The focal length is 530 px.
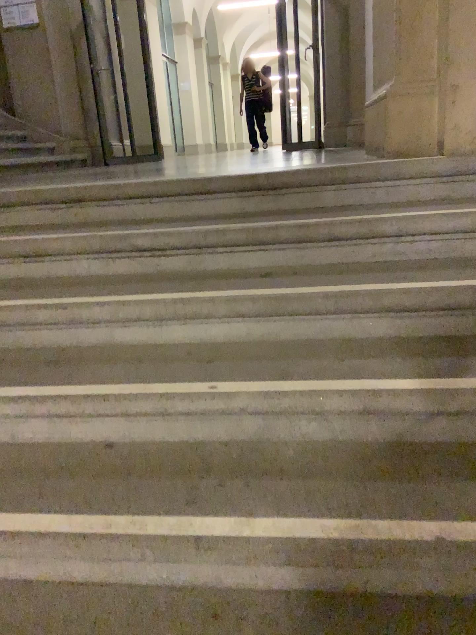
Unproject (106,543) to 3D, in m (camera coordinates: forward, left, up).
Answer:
(1.10, 0.27, -0.49)

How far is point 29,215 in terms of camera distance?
2.12 meters

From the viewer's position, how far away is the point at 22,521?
1.12 metres

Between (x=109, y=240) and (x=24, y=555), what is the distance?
111 cm

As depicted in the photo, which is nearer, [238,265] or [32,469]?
[32,469]

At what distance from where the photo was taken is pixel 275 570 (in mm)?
1094

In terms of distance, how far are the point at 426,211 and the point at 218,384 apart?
3.19ft

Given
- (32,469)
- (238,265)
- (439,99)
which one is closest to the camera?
(32,469)

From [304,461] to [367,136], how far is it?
1.99 m

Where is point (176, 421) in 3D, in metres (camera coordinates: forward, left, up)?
(1.39, 0.16, -0.29)

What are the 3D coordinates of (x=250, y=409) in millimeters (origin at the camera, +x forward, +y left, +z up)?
(1320, -34, -247)

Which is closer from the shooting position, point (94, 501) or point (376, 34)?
point (94, 501)

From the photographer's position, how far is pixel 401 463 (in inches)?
48.0

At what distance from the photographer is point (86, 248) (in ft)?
6.31

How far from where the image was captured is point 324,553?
1030mm

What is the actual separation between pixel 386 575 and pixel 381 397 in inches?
15.1

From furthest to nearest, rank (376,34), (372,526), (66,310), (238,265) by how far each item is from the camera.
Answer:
(376,34) > (238,265) > (66,310) > (372,526)

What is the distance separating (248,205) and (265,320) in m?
0.64

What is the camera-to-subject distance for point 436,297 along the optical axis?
1.52 metres

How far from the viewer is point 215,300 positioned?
62.6 inches

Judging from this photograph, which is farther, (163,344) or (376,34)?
(376,34)

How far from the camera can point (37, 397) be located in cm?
140

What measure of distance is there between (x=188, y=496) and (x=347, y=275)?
0.91 meters
